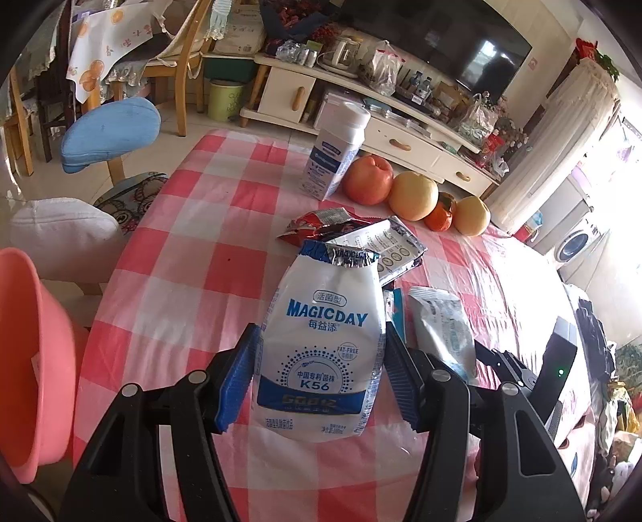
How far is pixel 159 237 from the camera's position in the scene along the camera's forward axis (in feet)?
0.715

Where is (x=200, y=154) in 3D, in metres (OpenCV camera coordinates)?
(-0.184, -0.167, 0.313)

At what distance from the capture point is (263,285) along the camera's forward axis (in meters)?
0.233

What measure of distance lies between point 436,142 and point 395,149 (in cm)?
28.5

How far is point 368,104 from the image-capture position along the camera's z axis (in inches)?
45.11

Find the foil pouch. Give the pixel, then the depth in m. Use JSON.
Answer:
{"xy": [385, 245], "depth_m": 0.240}

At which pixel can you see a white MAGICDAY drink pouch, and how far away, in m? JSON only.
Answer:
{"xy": [321, 341], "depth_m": 0.091}

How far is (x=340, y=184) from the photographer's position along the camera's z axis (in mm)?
363

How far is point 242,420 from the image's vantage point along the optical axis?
0.158 m

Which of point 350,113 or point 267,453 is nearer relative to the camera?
point 267,453

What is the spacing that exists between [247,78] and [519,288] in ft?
4.877

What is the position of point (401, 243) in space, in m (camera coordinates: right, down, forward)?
(0.082, -0.023, 0.248)

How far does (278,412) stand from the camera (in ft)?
0.297

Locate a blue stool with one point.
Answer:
(110, 134)

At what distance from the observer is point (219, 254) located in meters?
0.234

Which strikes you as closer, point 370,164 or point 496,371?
point 496,371

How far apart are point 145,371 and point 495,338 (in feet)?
1.464

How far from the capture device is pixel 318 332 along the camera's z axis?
9.2 cm

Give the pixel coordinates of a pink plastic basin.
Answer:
(27, 361)

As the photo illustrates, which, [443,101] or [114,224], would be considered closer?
[114,224]

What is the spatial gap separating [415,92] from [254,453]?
1699mm
